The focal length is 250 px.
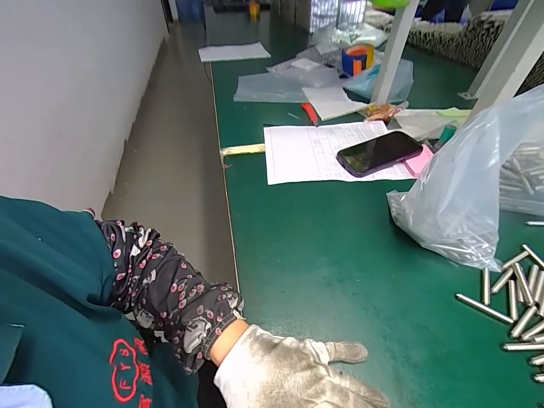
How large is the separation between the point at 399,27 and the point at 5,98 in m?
1.865

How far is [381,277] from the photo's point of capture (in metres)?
0.347

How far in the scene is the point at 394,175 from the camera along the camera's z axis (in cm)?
50.2

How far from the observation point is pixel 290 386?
21.8 centimetres

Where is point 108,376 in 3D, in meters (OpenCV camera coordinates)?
(-0.119, 0.127, 0.186)

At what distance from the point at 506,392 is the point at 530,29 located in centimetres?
45.1

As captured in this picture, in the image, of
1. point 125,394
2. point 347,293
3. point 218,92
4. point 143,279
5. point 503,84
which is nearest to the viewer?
point 125,394

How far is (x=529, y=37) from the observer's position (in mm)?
348

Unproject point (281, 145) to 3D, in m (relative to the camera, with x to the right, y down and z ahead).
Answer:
(0.021, -0.133, 0.579)

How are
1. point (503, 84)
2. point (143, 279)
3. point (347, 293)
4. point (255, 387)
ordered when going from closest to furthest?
point (255, 387), point (143, 279), point (347, 293), point (503, 84)

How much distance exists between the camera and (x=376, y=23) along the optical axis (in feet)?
5.314

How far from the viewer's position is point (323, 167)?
0.509 metres

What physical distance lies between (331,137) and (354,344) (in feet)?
1.419

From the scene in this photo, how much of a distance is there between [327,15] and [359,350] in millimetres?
1707

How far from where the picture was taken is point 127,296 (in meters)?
0.284

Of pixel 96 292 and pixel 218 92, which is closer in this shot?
pixel 96 292

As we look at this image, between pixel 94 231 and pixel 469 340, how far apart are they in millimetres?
421

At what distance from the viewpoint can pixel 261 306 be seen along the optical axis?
0.309m

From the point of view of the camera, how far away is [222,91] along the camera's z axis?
0.990m

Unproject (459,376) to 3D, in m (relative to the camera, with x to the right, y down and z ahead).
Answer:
(0.194, 0.179, 0.263)

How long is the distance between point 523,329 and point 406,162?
326mm

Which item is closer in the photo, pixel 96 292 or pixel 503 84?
pixel 96 292

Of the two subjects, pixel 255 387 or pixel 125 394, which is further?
pixel 255 387
